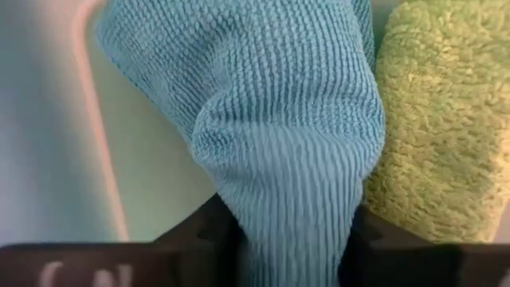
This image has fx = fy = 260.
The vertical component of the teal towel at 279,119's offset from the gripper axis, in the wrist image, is 4 centimetres up.
